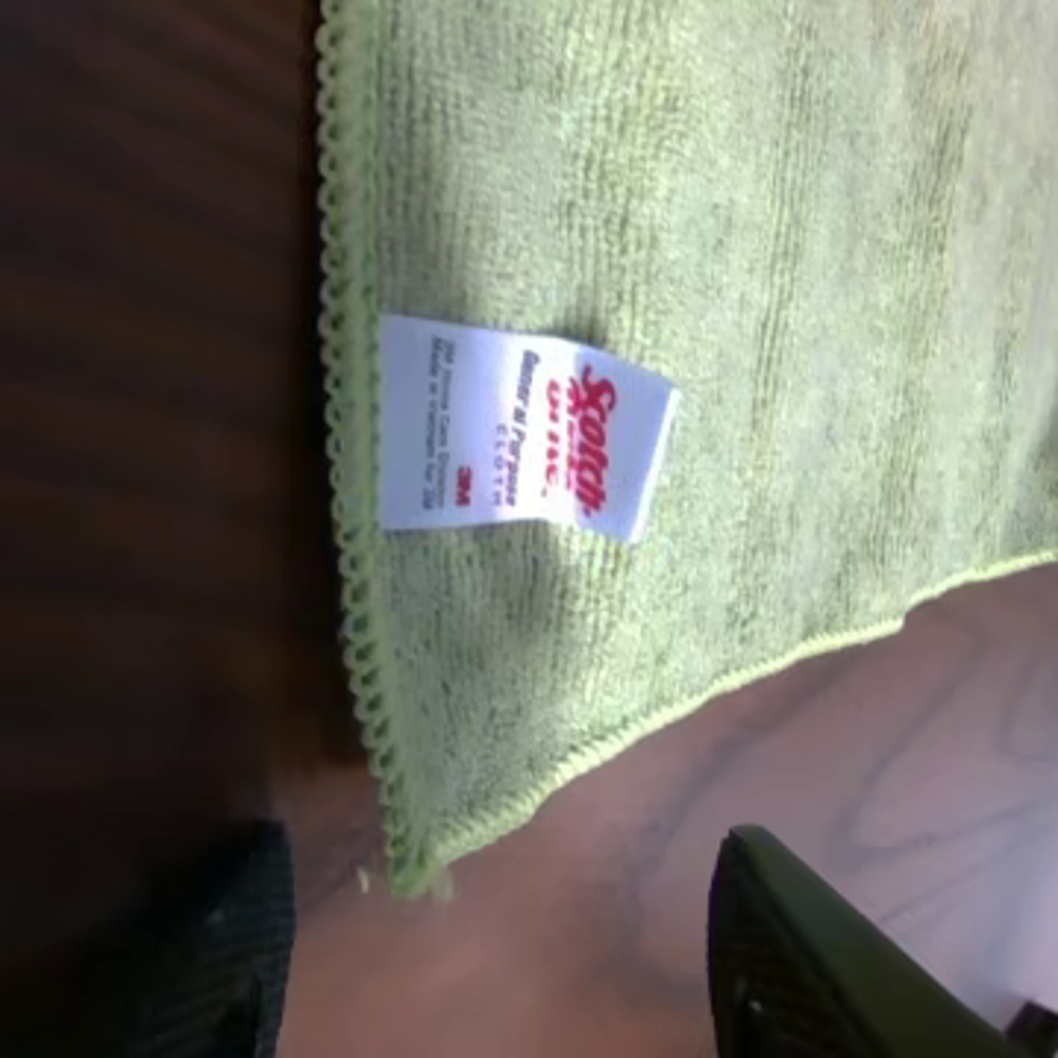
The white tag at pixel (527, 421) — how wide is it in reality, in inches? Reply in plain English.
The breadth of the white tag at pixel (527, 421) is about 0.8 in.

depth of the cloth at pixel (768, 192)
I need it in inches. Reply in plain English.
The camera is separated from the cloth at pixel (768, 192) by 5.6 in.

